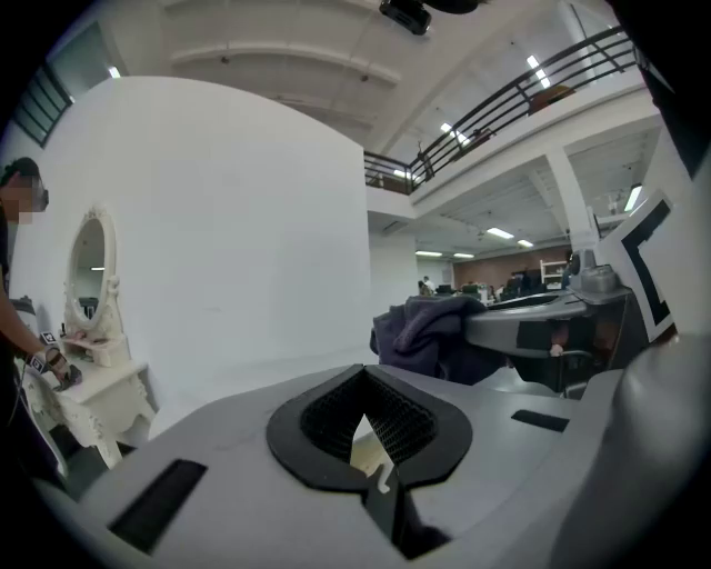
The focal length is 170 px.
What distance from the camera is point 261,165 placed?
71.0 cm

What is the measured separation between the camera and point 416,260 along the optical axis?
14.980 ft

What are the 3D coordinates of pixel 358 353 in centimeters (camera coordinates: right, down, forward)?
(-0.8, 35.7, 80.5)

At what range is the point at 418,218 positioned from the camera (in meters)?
3.039

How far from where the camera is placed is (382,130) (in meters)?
3.524

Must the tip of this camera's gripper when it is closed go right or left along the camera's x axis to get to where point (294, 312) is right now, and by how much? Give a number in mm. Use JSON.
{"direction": "left", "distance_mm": 317}

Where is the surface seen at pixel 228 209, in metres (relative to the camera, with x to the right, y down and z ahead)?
(-0.635, -0.355, 0.653)

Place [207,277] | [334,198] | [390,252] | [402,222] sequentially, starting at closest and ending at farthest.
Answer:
[207,277]
[334,198]
[402,222]
[390,252]

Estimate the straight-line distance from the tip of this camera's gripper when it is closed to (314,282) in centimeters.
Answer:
73.8

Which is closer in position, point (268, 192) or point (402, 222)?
point (268, 192)

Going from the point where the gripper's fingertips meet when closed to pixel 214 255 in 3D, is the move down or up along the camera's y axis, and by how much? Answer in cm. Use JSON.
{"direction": "up", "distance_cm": 18.2}

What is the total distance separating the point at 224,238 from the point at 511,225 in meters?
5.458

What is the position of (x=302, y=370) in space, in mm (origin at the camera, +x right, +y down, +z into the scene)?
(-246, 377, 655)

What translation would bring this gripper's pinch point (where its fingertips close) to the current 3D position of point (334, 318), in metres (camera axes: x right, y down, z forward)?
(-0.135, 0.128, 0.731)

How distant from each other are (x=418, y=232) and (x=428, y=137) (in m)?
2.487

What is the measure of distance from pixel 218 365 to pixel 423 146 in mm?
5268

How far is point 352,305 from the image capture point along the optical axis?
34.73 inches

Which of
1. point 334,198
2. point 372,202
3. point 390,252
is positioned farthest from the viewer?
point 390,252

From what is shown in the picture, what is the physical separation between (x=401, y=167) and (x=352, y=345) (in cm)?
370.5

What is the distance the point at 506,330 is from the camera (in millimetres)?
92

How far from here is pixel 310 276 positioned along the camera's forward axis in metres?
0.803

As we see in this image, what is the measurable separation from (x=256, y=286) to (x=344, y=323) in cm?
47.3

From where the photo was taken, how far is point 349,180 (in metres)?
0.906

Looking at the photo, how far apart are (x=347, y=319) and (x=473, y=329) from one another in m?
0.779

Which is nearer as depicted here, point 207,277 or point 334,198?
point 207,277

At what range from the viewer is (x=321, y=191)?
2.751 feet
